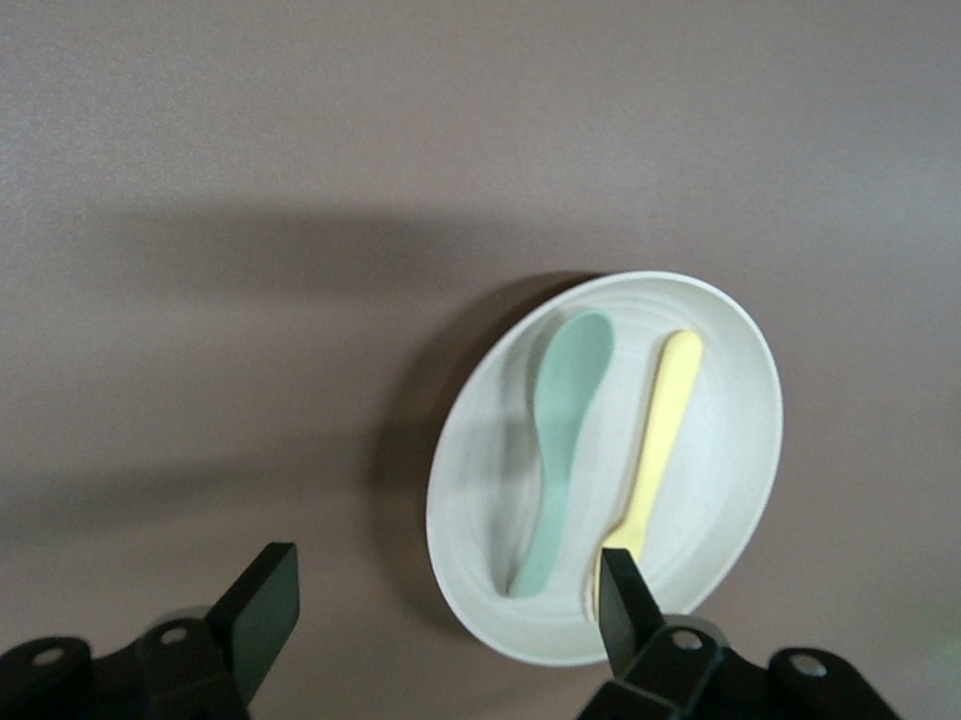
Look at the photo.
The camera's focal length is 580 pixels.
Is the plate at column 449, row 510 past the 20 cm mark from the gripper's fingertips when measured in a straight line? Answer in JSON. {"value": false}
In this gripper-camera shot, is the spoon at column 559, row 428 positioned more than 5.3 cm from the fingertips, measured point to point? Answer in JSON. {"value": true}
